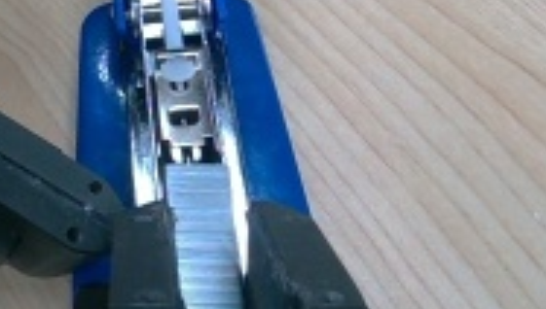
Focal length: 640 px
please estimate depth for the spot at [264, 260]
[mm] About 84 millimetres from the camera.
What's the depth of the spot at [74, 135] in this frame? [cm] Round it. Looks like 17 centimetres.
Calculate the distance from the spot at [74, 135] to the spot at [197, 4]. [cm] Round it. 5 centimetres or so.
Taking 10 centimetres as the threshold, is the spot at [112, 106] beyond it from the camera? yep
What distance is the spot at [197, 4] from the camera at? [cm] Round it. It's roughly 15 centimetres from the lens.
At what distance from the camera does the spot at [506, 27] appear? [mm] Maybe 200 millimetres.
